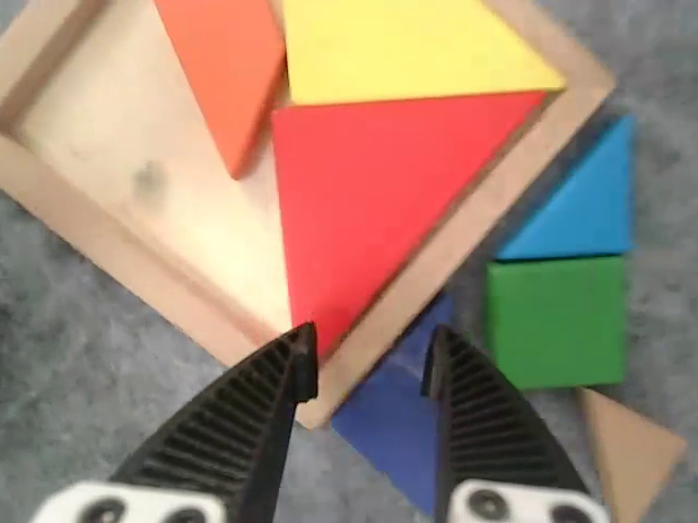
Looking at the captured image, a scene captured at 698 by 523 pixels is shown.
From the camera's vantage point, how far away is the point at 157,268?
0.138m

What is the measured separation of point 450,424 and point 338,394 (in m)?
0.051

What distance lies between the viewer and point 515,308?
0.134 metres

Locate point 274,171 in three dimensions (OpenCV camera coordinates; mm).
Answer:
(-19, -23, 137)

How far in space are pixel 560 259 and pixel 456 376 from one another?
0.052 metres

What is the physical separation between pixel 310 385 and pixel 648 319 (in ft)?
0.334

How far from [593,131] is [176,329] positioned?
0.130 metres

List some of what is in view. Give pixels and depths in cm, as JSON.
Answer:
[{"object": "tan triangle", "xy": [633, 463], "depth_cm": 14.2}, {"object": "light blue triangle", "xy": [584, 201], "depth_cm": 13.1}, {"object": "green square", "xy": [556, 320], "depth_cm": 13.5}]

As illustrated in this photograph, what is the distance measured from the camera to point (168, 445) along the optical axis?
87 mm

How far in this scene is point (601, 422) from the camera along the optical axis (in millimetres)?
141

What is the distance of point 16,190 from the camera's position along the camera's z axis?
132 mm

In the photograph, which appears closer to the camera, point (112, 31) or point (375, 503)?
point (112, 31)

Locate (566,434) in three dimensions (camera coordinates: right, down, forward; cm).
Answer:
(6.7, 5.4, 15.1)

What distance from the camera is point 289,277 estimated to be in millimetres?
139

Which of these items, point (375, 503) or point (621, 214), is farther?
point (375, 503)

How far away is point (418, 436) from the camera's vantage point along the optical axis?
13.7 cm

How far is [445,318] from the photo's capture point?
137 millimetres
